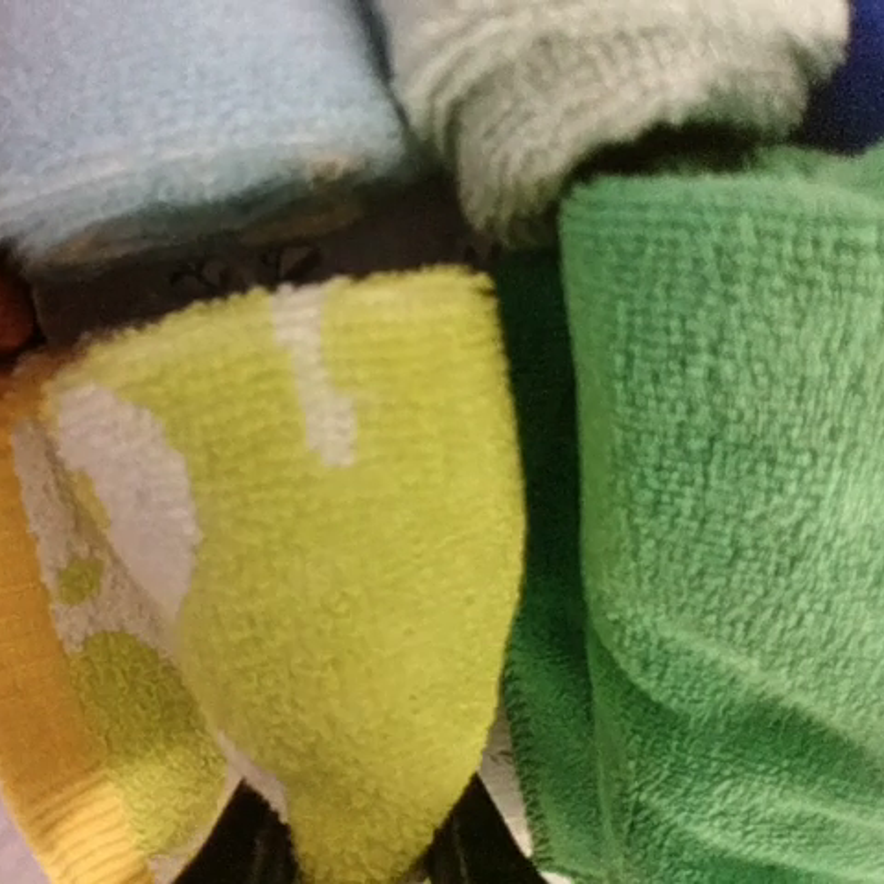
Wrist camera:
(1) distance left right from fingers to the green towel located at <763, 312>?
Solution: About 3.0 cm right, I think.
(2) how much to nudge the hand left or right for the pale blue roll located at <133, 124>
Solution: Roughly 2.1 cm left for the pale blue roll located at <133, 124>.
